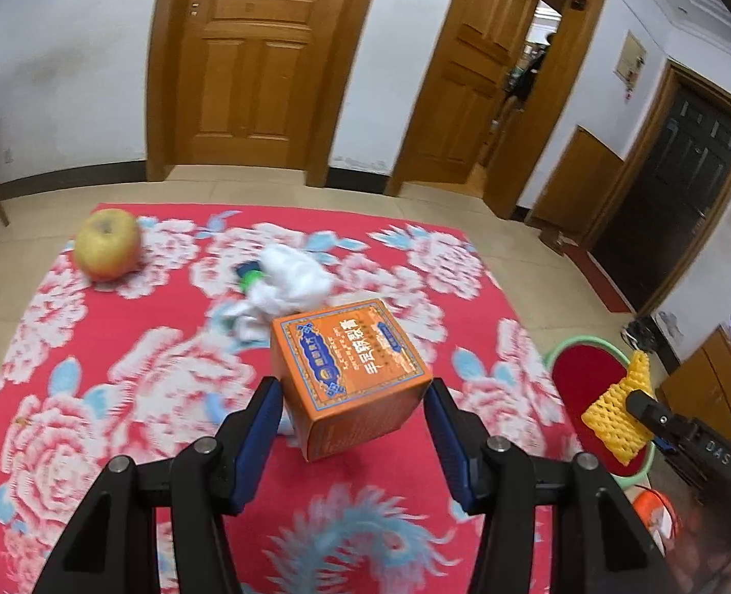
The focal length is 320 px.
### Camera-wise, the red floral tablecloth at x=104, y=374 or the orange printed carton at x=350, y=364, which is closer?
the orange printed carton

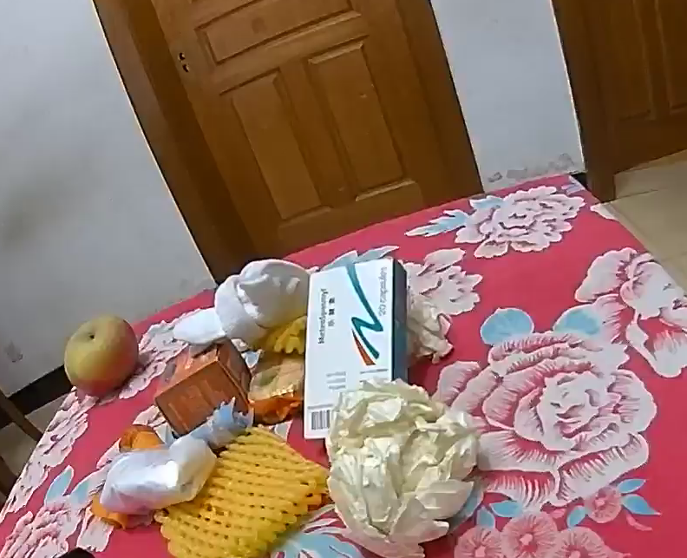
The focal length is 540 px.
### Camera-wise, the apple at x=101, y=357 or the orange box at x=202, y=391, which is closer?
the orange box

